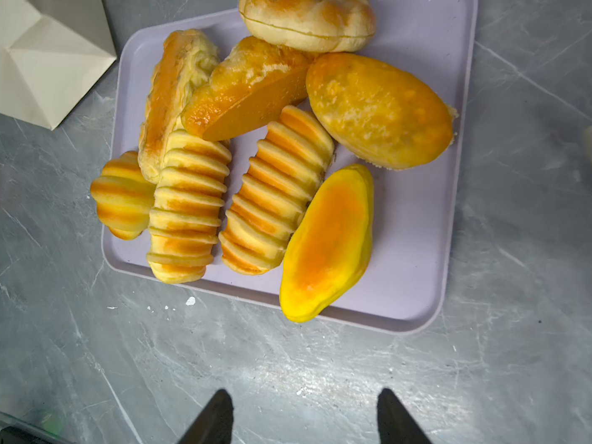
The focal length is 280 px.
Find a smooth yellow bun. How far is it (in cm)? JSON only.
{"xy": [306, 25], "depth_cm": 18.6}
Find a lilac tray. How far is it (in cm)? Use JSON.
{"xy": [426, 32], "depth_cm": 23.1}
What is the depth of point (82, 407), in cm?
36.9
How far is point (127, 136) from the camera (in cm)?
35.5
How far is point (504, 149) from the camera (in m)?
0.210
